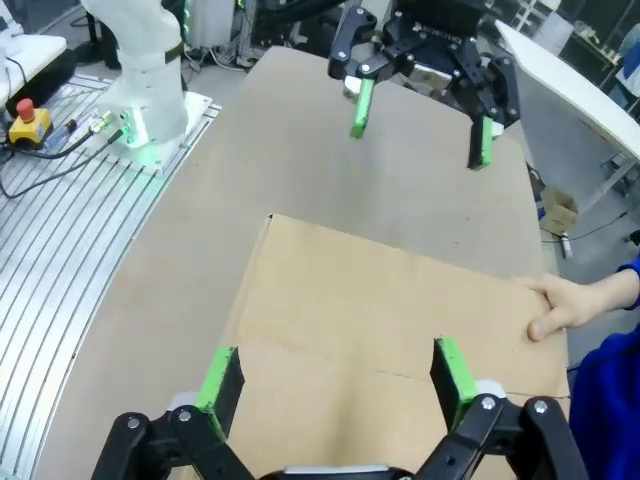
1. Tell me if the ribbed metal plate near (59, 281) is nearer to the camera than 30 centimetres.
No.
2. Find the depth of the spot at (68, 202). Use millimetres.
539 millimetres.
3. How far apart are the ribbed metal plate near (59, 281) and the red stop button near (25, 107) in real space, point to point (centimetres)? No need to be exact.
38 centimetres.
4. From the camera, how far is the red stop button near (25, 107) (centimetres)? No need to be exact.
51 centimetres.
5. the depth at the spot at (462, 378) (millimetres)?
107 millimetres.
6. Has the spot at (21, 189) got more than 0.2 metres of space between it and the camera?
Yes.
